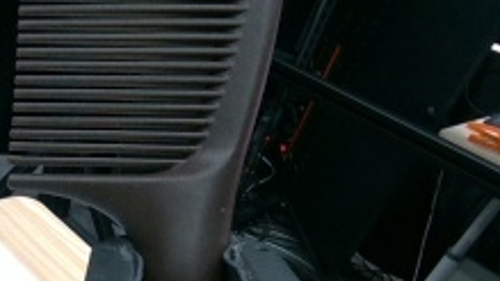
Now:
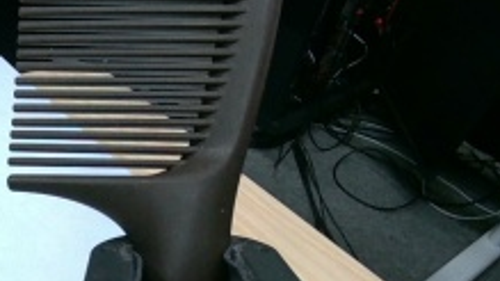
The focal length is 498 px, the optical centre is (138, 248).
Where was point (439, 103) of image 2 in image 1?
[333, 222]
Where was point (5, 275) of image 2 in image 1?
out of view
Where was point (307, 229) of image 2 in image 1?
out of view
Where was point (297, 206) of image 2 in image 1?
out of view
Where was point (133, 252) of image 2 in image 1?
on the gripper
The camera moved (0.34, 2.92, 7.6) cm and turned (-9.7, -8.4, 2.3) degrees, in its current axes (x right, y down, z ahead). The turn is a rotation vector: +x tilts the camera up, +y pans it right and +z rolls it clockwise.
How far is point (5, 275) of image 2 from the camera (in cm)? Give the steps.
In image 1: out of view, so can't triangulate
Depth ≈ 26.6 cm
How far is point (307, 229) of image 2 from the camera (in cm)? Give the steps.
In image 1: out of view, so can't triangulate
Depth ≈ 35.4 cm
